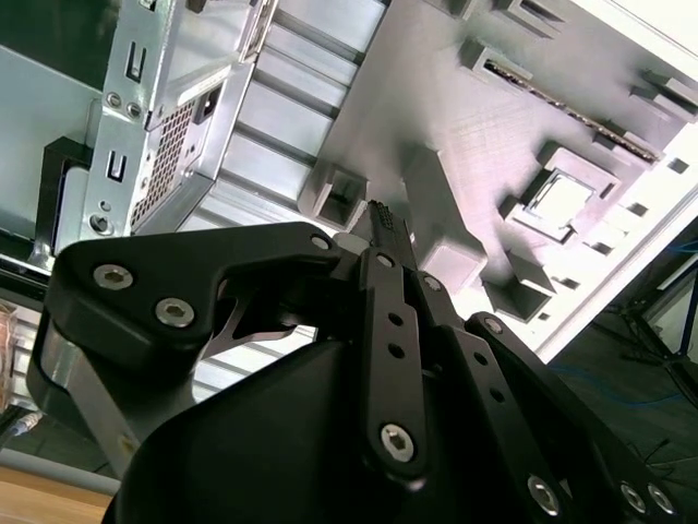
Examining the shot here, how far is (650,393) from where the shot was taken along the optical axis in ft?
5.376

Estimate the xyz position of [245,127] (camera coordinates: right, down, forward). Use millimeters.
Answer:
(-75, -96, 316)

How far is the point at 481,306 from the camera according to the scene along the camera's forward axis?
15.45 inches

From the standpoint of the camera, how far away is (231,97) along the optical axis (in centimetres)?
29.5

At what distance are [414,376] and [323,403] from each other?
19 mm

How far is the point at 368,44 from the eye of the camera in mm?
283

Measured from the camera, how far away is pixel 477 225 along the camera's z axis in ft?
1.130

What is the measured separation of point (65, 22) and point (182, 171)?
107 millimetres

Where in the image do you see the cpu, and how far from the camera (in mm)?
[558,200], 316 mm

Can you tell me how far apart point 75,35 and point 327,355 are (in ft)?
0.919

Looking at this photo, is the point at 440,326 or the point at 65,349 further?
the point at 440,326

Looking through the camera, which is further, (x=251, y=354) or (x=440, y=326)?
(x=251, y=354)

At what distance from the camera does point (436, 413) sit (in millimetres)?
85

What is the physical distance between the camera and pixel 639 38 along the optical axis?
269 mm

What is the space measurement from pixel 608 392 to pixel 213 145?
1.815 m

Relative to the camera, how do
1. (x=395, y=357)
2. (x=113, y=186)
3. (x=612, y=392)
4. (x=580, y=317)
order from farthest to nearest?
(x=612, y=392) > (x=580, y=317) > (x=113, y=186) > (x=395, y=357)

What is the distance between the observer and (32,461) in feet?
2.539

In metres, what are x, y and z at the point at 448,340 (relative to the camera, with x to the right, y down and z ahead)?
(0.024, 0.019, 0.102)
